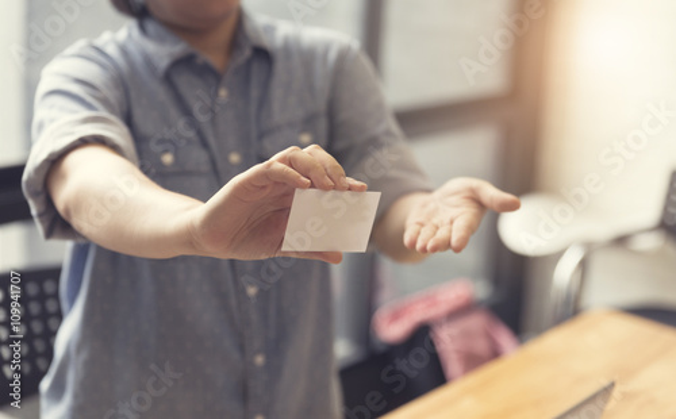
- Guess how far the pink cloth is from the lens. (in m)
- Approx. 2.39 m
